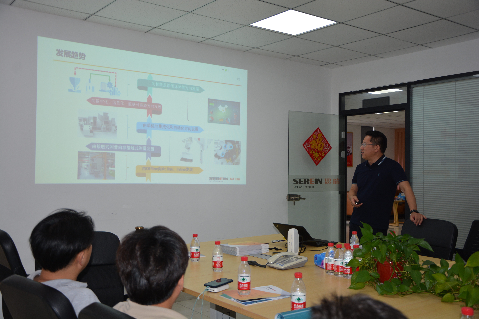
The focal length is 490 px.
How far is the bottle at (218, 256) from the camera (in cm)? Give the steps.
Opposite edges: (217, 240), (217, 271)
True size ≈ 18.4 cm
Apparent size = 271 − 240 = 31 px
Depth = focal length × true size ÷ apparent size = 490 × 18.4 ÷ 31 = 290.8 cm
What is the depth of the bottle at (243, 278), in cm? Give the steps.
Opposite edges: (244, 256), (243, 295)
True size ≈ 19.0 cm
Apparent size = √((244 − 243)² + (295 − 256)²) = 39 px
Depth = focal length × true size ÷ apparent size = 490 × 19.0 ÷ 39 = 238.7 cm
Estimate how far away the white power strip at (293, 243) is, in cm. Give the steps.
Opposite edges: (295, 228), (295, 255)
True size ≈ 18.1 cm
Apparent size = 255 − 228 = 27 px
Depth = focal length × true size ÷ apparent size = 490 × 18.1 ÷ 27 = 328.5 cm
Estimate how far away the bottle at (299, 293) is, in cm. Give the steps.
Opposite edges: (298, 272), (298, 309)
True size ≈ 15.6 cm
Apparent size = 309 − 272 = 37 px
Depth = focal length × true size ÷ apparent size = 490 × 15.6 ÷ 37 = 206.6 cm
